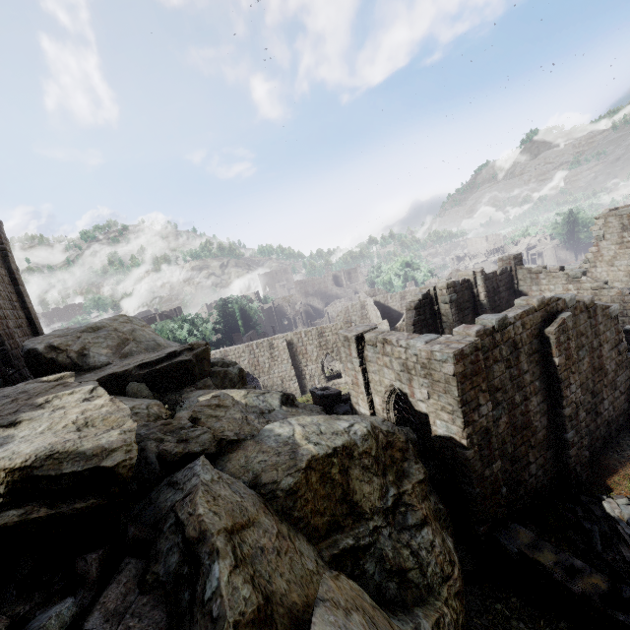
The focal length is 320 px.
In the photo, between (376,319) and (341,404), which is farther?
(376,319)

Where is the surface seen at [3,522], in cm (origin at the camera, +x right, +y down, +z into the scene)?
(-344, 229, 348)

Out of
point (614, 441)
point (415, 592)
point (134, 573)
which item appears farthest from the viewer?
point (614, 441)

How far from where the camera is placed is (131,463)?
4.08 metres

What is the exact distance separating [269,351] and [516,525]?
80.0 ft

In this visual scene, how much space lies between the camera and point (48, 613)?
3094 mm

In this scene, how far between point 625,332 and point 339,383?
21.2m

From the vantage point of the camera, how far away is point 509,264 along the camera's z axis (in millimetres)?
25797

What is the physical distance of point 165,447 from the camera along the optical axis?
661 cm

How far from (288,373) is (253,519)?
2691 cm

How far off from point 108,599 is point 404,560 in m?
4.90

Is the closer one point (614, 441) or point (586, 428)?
point (586, 428)

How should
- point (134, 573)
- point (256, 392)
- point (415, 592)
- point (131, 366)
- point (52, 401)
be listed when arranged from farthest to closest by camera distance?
point (131, 366)
point (256, 392)
point (52, 401)
point (415, 592)
point (134, 573)

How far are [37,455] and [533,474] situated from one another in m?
14.1

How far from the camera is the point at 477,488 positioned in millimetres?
9438

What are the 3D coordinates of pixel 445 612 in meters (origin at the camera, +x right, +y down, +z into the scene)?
(2.22, 5.07, 5.36)

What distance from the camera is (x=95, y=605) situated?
133 inches

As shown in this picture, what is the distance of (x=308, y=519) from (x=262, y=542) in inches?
59.3

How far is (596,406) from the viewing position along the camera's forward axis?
13.4 meters

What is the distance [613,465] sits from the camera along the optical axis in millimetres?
12766

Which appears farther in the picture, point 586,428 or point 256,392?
point 586,428

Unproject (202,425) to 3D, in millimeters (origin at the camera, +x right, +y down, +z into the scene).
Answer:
(-2677, 2630, 7480)

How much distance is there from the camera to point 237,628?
287 centimetres
